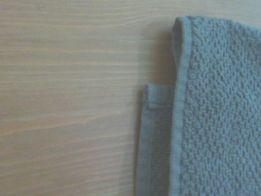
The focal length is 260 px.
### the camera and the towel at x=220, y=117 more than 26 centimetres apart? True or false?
false

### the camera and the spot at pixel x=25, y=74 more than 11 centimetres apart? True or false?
true

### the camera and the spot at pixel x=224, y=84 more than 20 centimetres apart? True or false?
false

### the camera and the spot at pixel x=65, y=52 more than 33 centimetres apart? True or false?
false

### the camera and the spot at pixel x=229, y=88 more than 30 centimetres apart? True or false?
false

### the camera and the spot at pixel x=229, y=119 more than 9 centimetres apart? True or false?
true

